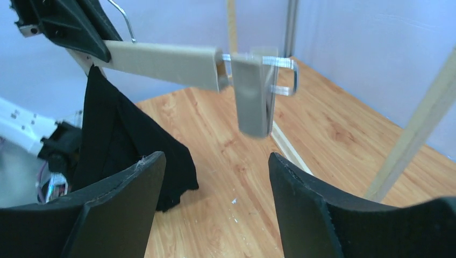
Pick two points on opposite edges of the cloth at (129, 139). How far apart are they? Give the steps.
Actual size ≈ 17.8 cm
Edge pixels: (82, 128), (189, 153)
Size in the image = √((189 - 82)² + (153 - 128)²) = 110 px
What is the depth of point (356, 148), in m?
0.56
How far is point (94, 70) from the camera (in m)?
0.28
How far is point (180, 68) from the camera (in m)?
0.17
